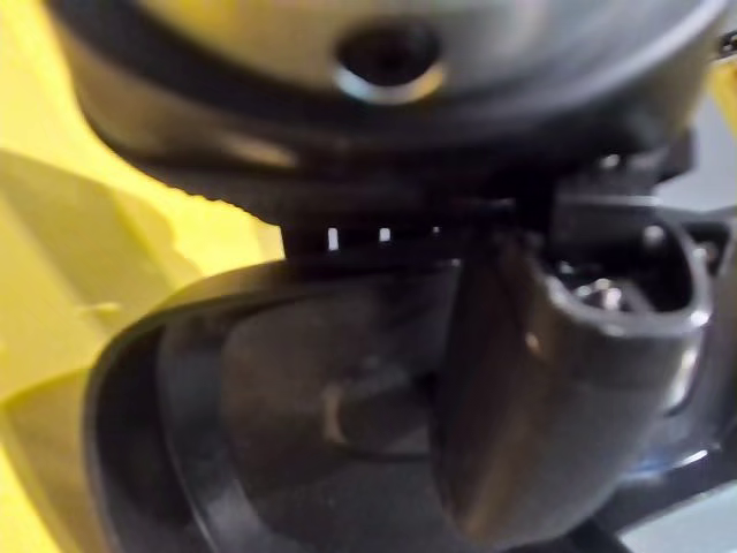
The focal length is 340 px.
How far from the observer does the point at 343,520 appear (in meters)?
0.116

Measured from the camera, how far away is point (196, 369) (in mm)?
98

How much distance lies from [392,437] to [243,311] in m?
0.058

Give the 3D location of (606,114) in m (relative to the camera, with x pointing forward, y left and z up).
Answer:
(0.043, -0.028, 0.022)

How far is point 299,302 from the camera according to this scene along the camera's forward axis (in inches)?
3.57

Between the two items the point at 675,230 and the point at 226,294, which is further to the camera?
the point at 226,294

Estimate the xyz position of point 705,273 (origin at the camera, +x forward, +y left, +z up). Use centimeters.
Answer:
(4.4, -4.1, 0.3)

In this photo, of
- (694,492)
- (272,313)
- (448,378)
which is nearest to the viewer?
(448,378)

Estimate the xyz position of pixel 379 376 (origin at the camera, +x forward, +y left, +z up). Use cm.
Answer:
(10.0, 0.1, -2.4)

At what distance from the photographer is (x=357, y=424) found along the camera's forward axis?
0.105 m

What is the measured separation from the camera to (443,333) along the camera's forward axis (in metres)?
0.095

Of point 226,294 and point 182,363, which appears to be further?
point 182,363

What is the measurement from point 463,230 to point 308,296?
0.038 meters

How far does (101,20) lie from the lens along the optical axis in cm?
4.0

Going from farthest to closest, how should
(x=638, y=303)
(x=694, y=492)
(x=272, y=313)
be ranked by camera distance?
(x=694, y=492) → (x=272, y=313) → (x=638, y=303)

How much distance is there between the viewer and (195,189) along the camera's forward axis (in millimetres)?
57

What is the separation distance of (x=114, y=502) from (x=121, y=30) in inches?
4.03

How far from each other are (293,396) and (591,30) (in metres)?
0.100

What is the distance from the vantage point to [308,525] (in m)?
0.116

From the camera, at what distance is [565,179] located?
48mm

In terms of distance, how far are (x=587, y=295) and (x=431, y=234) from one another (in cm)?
3.9

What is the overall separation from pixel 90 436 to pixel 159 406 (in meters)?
0.017

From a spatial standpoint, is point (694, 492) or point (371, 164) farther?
point (694, 492)
